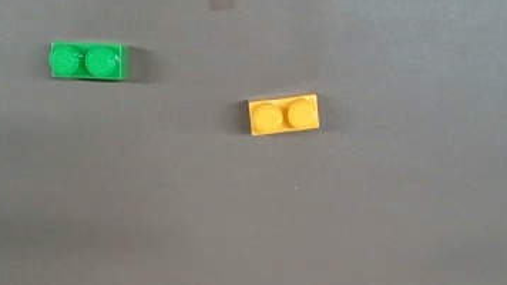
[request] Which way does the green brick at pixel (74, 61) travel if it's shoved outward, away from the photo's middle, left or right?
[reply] left
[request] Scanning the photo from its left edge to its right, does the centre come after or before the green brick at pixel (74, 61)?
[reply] after
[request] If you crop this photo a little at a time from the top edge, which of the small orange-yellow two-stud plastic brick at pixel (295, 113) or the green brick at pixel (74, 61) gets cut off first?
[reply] the green brick
